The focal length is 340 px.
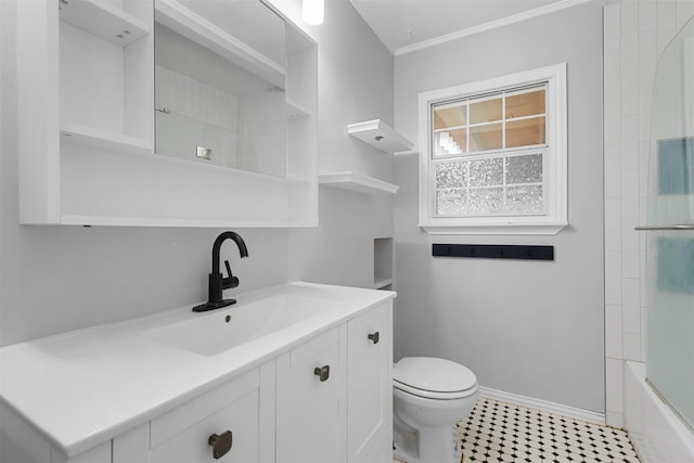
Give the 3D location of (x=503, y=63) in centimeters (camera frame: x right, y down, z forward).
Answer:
(109, -117, 234)

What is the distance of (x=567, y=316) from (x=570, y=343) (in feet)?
0.56

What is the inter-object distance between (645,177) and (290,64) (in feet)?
6.75

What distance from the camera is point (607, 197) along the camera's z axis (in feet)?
6.62

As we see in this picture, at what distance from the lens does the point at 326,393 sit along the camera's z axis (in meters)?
1.00

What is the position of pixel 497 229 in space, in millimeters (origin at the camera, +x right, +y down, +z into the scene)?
(1043, -15, 2334)

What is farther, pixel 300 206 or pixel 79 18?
pixel 300 206

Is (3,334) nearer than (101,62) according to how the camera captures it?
Yes

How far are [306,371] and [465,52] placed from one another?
249 cm

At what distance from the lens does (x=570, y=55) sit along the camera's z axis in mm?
2137

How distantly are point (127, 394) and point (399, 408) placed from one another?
4.53ft

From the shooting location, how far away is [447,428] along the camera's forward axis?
161cm

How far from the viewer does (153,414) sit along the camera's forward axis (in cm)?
52

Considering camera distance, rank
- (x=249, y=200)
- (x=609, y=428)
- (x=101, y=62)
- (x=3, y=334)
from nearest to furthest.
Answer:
1. (x=3, y=334)
2. (x=101, y=62)
3. (x=249, y=200)
4. (x=609, y=428)

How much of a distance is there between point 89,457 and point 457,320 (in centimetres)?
234

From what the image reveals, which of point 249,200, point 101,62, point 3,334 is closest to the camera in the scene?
point 3,334

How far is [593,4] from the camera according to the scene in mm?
2068

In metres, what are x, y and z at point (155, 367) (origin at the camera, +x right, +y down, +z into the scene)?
(-0.38, 0.27, 0.67)

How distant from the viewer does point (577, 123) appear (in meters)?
2.12

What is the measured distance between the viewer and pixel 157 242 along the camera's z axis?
41.6 inches

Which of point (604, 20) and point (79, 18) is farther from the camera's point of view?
point (604, 20)

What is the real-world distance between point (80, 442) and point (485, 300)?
2.36 m

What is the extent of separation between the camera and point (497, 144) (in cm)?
243
